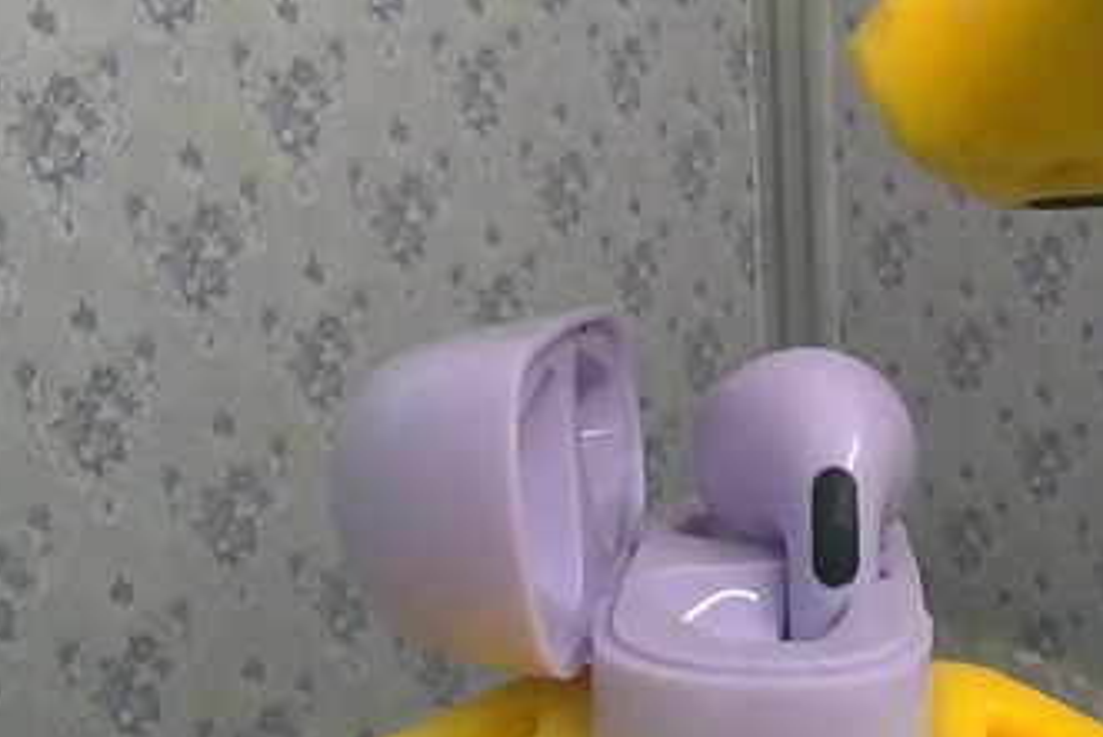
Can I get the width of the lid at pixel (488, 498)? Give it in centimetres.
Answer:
In reality, the lid at pixel (488, 498) is 2.0 centimetres wide.
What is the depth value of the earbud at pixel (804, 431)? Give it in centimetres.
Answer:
From the lens, the earbud at pixel (804, 431) is about 7.7 centimetres away.
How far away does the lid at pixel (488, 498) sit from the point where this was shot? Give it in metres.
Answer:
The lid at pixel (488, 498) sits 0.073 metres from the camera.
